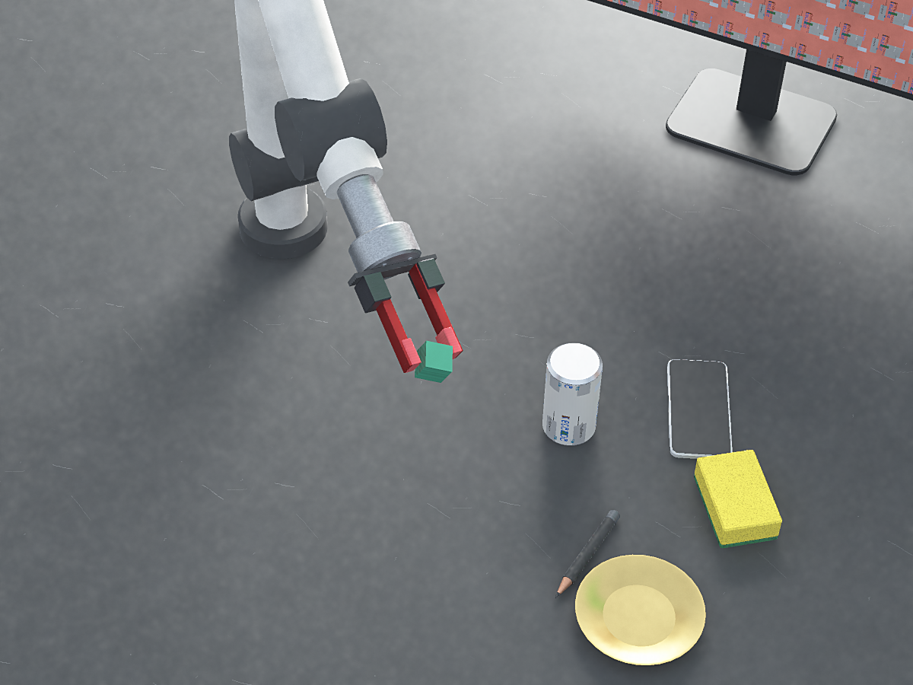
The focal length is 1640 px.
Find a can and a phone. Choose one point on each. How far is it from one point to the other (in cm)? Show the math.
Can: at (571, 393), depth ~ 193.9 cm
Phone: at (698, 409), depth ~ 204.6 cm
Offset across the image ~ 16.7 cm
Depth offset = 204.6 - 193.9 = 10.7 cm
Distance = sqrt(offset across the image**2 + depth offset**2) = sqrt(16.7**2 + 10.7**2) = 19.8 cm
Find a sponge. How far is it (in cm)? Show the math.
Position in the image: (737, 498)
Edges: (721, 455), (754, 542)
Size in pixels = sqrt((754 - 721)**2 + (542 - 455)**2) = 93 px
Physical size ~ 11.3 cm
Distance from the camera = focal length * physical size / size in pixels = 1640 * 11.3 / 93 = 199.3 cm
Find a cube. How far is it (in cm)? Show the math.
Position in the image: (434, 361)
Edges: (432, 381), (435, 343)
Size in pixels = sqrt((435 - 432)**2 + (381 - 343)**2) = 38 px
Physical size ~ 4.2 cm
Distance from the camera = focal length * physical size / size in pixels = 1640 * 4.2 / 38 = 181.3 cm
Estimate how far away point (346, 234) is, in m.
2.262
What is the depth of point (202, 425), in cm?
203.3
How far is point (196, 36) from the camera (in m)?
2.557
